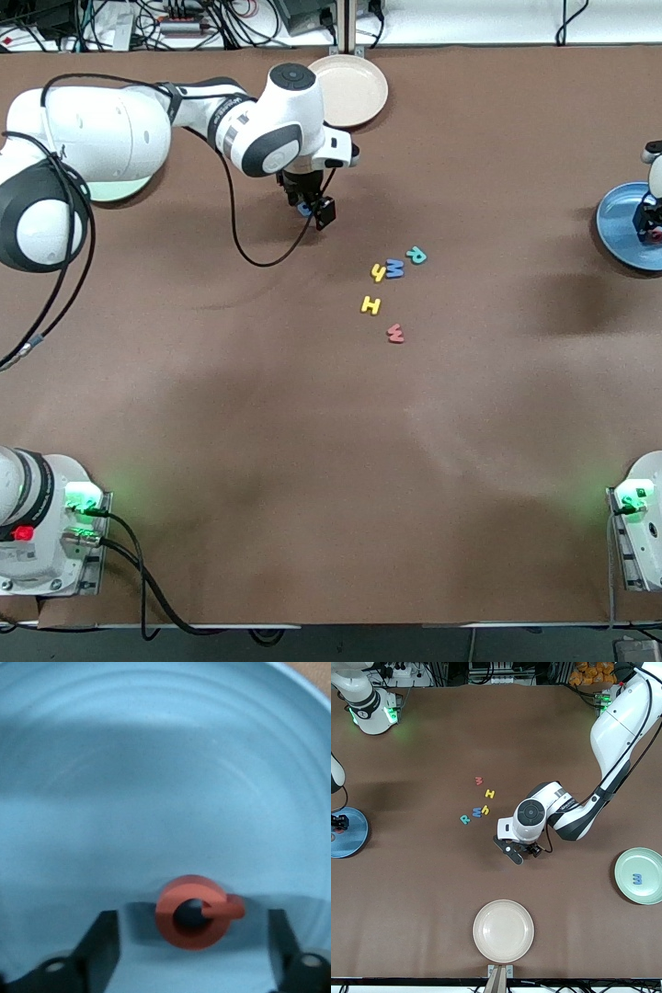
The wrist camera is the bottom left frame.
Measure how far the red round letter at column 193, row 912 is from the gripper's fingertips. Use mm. The fingertips are 8 mm from the red round letter at column 193, row 912.
